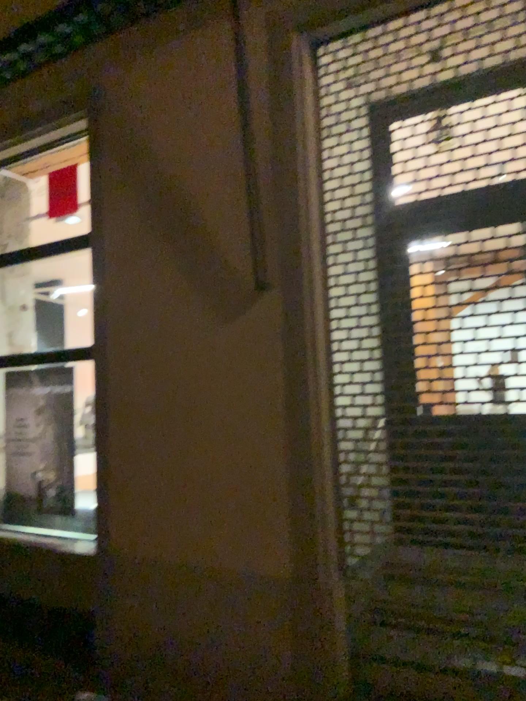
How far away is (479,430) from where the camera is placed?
2896 millimetres

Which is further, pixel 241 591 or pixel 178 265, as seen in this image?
pixel 178 265

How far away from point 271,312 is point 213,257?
0.54 m

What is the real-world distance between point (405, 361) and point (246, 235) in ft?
3.83

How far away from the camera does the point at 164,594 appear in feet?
11.8

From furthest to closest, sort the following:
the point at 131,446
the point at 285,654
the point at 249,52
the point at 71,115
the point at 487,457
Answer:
the point at 71,115 > the point at 131,446 > the point at 249,52 > the point at 285,654 > the point at 487,457

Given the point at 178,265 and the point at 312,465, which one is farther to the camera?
the point at 178,265

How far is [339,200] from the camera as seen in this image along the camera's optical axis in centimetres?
334

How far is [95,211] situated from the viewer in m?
4.08

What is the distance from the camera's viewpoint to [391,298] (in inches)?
123

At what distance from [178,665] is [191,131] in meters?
3.24

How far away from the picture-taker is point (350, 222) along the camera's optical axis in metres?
3.31

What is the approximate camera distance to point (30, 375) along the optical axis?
468 cm

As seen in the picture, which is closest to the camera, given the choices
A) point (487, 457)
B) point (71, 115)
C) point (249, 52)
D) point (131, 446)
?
point (487, 457)

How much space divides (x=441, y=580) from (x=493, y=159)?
6.95 ft

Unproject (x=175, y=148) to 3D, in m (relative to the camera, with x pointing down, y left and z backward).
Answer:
(-1.24, 0.55, -3.75)

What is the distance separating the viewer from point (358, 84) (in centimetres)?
333

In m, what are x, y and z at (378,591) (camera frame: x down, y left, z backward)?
(1.32, -0.62, -3.12)

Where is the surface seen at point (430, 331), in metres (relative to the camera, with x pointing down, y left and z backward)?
(-0.06, -0.87, -3.03)

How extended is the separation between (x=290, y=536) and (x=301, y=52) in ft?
8.87

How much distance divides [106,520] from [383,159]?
2.83 meters

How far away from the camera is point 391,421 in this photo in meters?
3.12

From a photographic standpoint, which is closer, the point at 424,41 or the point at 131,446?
the point at 424,41
